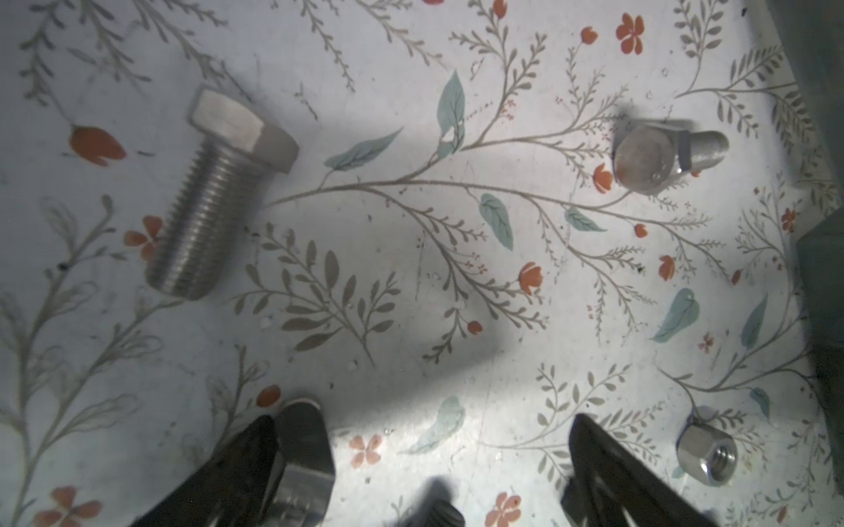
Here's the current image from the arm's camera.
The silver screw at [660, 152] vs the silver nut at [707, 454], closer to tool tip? When the silver screw at [660, 152] and the silver nut at [707, 454] are compared by distance to the fingertips, the closer is the silver screw.
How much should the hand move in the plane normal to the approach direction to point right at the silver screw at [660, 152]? In the tool frame, pointing the fingers straight at the silver screw at [660, 152] calls for a shift of 9.2 cm to the right and 7.3 cm up.
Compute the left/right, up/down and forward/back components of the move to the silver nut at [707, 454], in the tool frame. Measured from the fingertips in the gripper's own frame, the silver nut at [707, 454] lies 14.0 cm to the right, 5.4 cm down and 2.6 cm forward.
